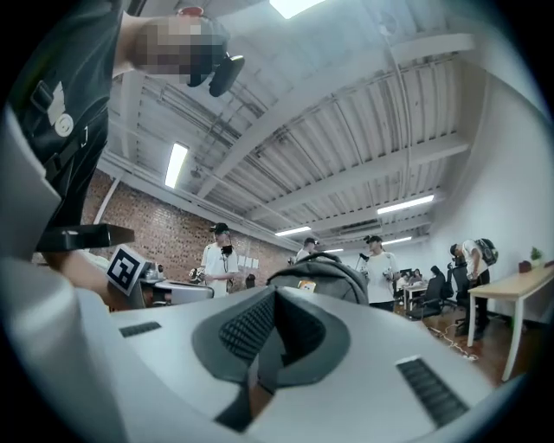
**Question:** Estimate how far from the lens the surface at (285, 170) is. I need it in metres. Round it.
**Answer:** Depth: 2.44 m.

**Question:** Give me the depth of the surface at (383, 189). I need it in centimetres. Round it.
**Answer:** It's roughly 249 cm from the lens.

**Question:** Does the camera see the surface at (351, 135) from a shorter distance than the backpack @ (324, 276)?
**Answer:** No.

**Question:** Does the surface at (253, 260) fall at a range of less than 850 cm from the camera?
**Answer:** Yes.

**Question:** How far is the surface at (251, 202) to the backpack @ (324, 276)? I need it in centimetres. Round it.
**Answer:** About 351 cm, straight-line.

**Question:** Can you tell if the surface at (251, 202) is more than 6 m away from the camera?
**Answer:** No.

